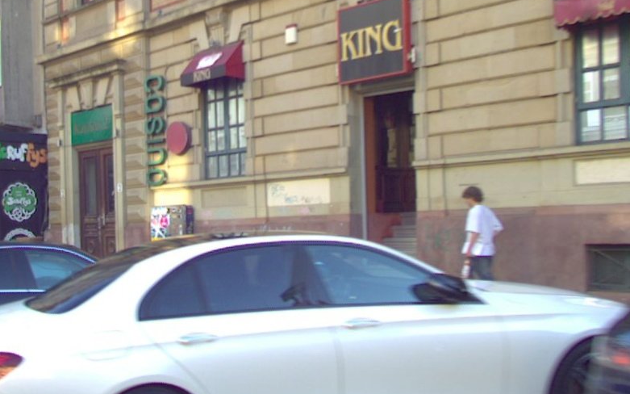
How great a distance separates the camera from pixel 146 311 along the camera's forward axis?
4.31 meters

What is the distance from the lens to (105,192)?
54.8 feet

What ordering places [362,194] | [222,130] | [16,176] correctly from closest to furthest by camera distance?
[362,194]
[222,130]
[16,176]

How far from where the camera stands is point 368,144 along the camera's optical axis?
13125 millimetres

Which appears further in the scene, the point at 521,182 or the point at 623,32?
the point at 521,182

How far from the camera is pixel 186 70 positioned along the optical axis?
14.3 m

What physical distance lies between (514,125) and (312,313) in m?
7.19

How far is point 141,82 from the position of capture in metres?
15.7

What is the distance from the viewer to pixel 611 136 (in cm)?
1061

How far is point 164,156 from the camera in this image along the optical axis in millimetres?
15316

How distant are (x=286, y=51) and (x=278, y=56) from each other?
199 mm

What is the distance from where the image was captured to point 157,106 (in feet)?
50.2

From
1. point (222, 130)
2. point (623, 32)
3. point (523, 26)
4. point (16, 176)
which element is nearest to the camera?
point (623, 32)

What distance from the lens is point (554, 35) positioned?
432 inches

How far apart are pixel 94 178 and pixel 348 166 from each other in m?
6.66

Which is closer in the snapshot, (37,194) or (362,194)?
(362,194)

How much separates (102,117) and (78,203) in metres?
2.07

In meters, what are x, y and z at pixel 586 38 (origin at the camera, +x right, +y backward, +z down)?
(3.21, -10.77, -1.88)

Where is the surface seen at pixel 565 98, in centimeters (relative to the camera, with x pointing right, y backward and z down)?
(300, -1080, -116)

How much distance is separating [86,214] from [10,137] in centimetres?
243

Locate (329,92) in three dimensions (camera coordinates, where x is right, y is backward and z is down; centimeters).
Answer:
(19, -1300, -159)

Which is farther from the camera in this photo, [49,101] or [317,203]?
[49,101]

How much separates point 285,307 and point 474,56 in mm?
7645
